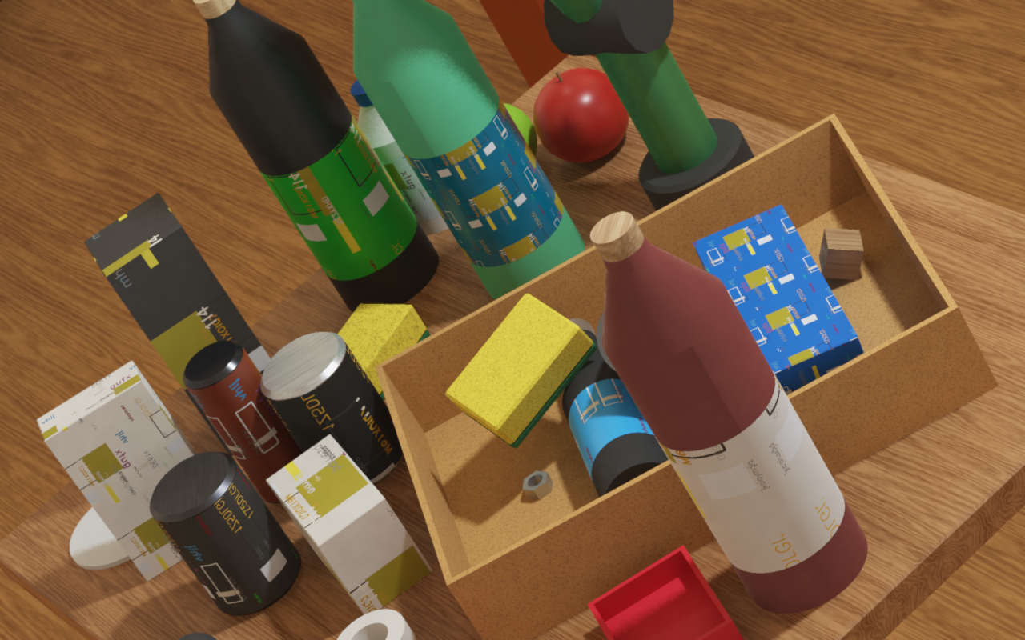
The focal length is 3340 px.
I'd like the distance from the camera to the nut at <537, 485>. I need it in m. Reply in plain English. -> Depth: 2.5 meters.
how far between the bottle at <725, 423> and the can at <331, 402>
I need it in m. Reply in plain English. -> Roughly 0.5 meters in a straight line.
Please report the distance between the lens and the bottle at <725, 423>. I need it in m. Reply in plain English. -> 2.1 meters from the camera.
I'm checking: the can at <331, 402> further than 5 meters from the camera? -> No.
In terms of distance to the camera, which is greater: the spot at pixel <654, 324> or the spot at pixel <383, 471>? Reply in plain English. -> That would be the spot at pixel <383, 471>.
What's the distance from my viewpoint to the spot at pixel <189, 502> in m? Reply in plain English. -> The camera is 2.5 meters from the spot at pixel <189, 502>.
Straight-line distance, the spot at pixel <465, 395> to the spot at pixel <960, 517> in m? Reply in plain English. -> Roughly 0.4 meters in a straight line.
